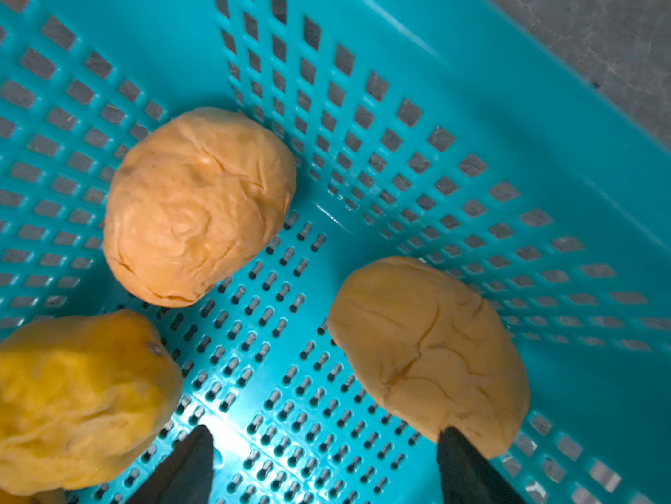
Query: Is the spot at pixel x=217, y=358 or the potato at pixel x=430, y=352 the nearer one?
Result: the potato at pixel x=430, y=352
Query: Does the spot at pixel x=402, y=500 lie farther from the camera than the spot at pixel x=214, y=6? Write 1 for yes and 0 for no.
Result: 1
Query: What distance is there between the potato at pixel x=430, y=352 and the spot at pixel x=402, y=500? Roughly is fine.
Result: roughly 10 cm
Query: Of the spot at pixel x=433, y=457 and the spot at pixel x=569, y=252, which one is farther from the camera?
Result: the spot at pixel x=433, y=457
Query: How far apart, point to point, are the spot at pixel x=46, y=43 and the spot at pixel x=433, y=457? Roughly is fine.
Result: roughly 22 cm
Query: Which lies at a shorter distance from the camera: the spot at pixel x=46, y=43 or the spot at pixel x=583, y=197?
Result: the spot at pixel x=583, y=197
Query: How much distance lies between the spot at pixel x=569, y=252 and the spot at pixel x=214, y=6, point to point? Roughly is fine.
Result: roughly 12 cm
